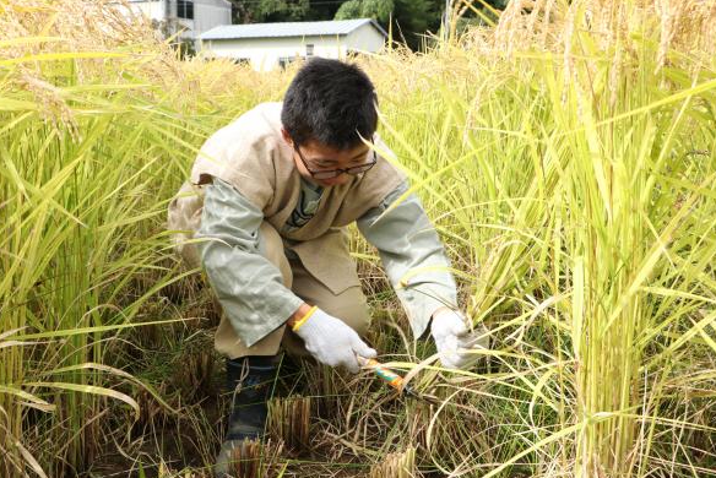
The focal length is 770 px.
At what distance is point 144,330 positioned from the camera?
2.36 meters

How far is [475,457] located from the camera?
182 centimetres

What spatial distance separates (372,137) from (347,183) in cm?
26

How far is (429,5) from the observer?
43.0 metres

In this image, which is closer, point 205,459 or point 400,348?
point 205,459

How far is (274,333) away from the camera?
2.05 m

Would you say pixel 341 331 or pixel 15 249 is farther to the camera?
pixel 341 331

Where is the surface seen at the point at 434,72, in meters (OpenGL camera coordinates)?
(0.28, 0.61, -2.79)

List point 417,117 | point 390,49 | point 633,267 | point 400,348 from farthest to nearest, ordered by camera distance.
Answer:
point 390,49 → point 417,117 → point 400,348 → point 633,267

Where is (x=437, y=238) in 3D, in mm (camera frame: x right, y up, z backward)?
(223, 2, -2154)

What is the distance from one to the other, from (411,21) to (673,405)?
38.5 meters

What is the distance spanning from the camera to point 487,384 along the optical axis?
67.1 inches

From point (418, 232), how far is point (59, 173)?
0.96 meters

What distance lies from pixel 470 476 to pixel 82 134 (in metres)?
1.12

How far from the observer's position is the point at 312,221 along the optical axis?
2.29 meters

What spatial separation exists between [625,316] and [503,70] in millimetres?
1255

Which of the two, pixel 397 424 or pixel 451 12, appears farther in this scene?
pixel 451 12

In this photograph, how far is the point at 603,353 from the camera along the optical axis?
1245 mm

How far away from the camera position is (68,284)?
1.63m

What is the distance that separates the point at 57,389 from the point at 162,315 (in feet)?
2.73

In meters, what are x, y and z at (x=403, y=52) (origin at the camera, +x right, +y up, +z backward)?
(0.28, 1.14, -4.66)

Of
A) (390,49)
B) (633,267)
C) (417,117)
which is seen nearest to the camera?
(633,267)

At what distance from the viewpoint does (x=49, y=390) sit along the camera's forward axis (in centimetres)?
169
